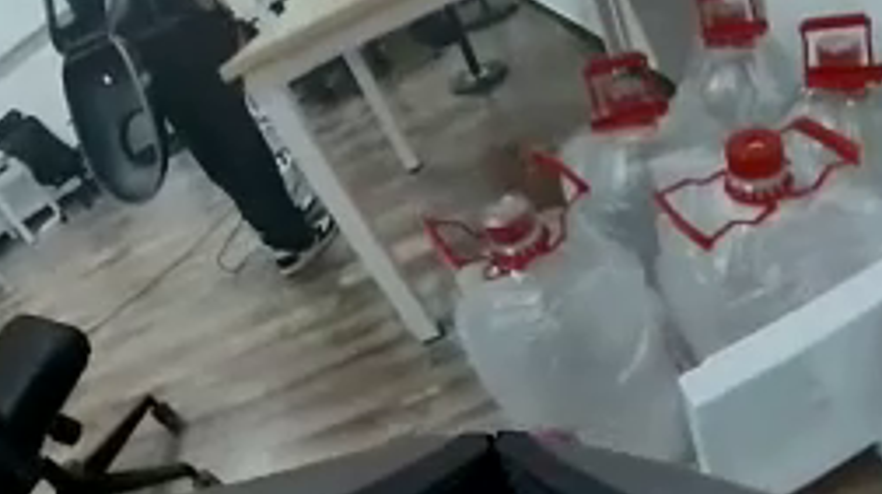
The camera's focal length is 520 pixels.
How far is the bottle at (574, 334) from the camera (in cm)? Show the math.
Physical span ≈ 24.4 cm
Opposite edges: (471, 363), (660, 310)
Apparent span = √((660 - 471)² + (363 - 310)²) = 196 px
Depth = focal length × physical span / apparent span = 520 × 24.4 / 196 = 64.7 cm
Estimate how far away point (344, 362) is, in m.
1.268
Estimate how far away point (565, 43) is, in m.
2.459
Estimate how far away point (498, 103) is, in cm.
220.5
